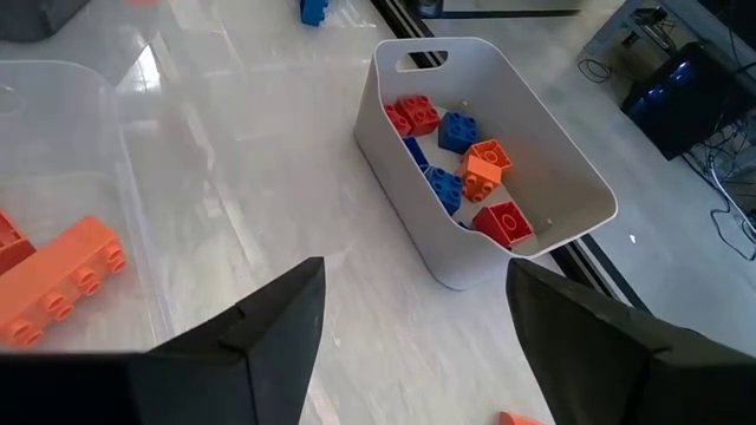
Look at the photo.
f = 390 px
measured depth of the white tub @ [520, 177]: 35.7 cm.
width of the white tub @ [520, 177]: 15.5 cm.
